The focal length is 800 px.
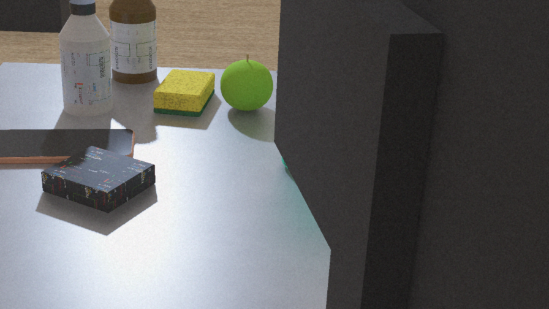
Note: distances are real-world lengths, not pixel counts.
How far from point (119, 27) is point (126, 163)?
304 millimetres

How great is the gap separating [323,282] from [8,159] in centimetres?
37.8

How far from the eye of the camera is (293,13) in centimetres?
62.1

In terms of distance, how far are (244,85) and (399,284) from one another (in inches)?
23.32

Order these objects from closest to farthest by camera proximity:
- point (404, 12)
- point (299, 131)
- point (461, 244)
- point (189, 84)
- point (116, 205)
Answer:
point (461, 244)
point (404, 12)
point (299, 131)
point (116, 205)
point (189, 84)

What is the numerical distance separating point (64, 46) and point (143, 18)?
141 millimetres

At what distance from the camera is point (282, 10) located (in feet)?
2.155

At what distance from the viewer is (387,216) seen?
0.388 m

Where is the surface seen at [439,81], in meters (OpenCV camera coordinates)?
(0.075, -0.033, 0.363)

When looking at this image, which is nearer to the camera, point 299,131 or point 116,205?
point 299,131

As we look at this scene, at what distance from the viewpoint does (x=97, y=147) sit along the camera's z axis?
87.1 centimetres

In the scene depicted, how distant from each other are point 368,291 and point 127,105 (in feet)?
2.169

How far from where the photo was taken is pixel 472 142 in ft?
1.096

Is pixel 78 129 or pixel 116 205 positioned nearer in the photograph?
pixel 116 205

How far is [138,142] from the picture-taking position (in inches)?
35.72

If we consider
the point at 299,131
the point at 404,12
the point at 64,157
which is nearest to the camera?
the point at 404,12

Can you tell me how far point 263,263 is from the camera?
2.263 feet

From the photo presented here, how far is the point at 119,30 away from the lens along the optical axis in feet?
3.444

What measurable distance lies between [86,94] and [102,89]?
0.066 ft

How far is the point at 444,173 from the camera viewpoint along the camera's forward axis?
36.3 cm

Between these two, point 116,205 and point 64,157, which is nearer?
point 116,205

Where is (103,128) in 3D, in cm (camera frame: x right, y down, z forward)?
(-20.1, -3.1, 93.9)

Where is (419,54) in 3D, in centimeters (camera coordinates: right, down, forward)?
(6.5, -4.4, 35.5)
